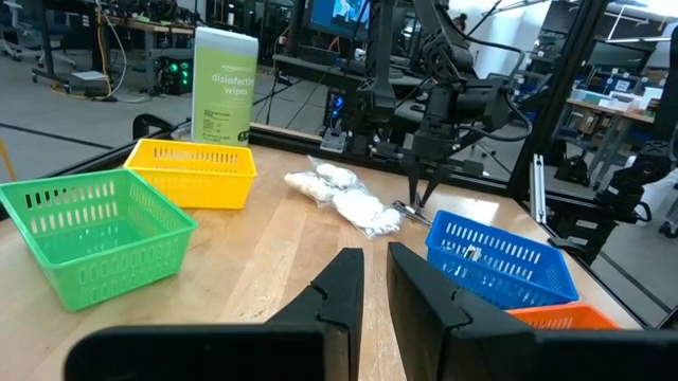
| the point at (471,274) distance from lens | 36cm |
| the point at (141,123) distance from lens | 69cm |
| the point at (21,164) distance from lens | 192cm |
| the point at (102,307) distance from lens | 28cm |
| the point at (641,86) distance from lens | 332cm |
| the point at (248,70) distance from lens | 62cm |
